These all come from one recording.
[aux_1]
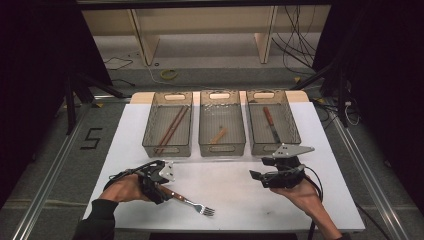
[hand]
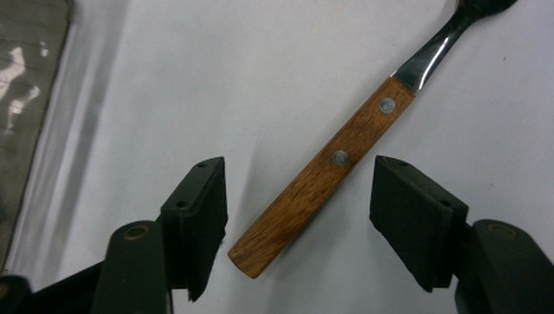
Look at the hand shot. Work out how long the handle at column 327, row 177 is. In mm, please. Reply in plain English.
98 mm, roughly.
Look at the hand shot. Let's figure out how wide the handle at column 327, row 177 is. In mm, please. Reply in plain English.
Looks like 14 mm.
